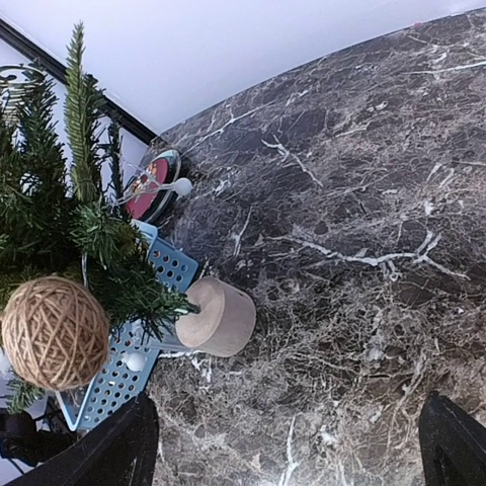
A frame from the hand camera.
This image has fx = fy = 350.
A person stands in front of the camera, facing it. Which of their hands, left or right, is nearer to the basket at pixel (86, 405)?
right
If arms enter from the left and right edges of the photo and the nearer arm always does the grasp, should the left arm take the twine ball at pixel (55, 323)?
yes
